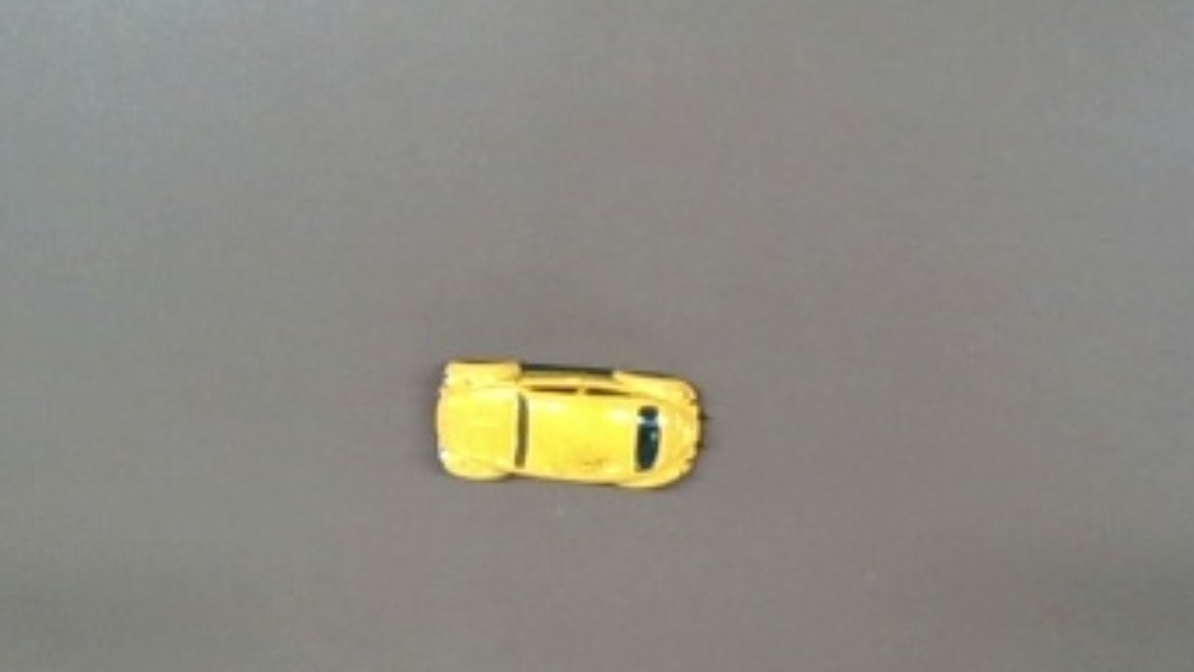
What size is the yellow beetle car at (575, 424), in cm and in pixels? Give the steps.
Actual size ≈ 10.5 cm
Edges: (435, 416), (697, 432)
Size in pixels = sqrt((697 - 435)^2 + (432 - 416)^2) = 262 px
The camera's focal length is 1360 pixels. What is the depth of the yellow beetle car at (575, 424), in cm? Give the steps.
Distance from the camera = focal length * actual size / size in pixels = 1360 * 10.5 / 262 = 54.5 cm
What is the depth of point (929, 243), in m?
0.55
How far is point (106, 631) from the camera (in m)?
0.59
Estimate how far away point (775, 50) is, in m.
0.54
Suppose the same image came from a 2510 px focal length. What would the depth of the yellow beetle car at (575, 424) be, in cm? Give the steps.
Distance from the camera = focal length * actual size / size in pixels = 2510 * 10.5 / 262 = 100.6 cm
